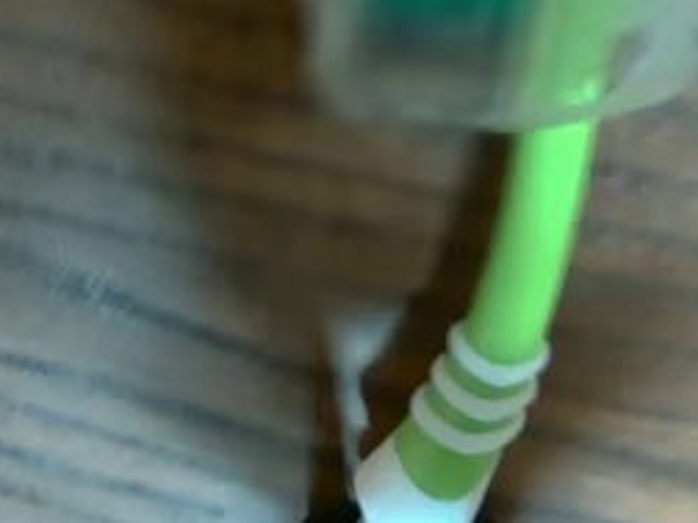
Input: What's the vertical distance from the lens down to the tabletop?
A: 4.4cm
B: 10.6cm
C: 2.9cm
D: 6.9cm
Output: D
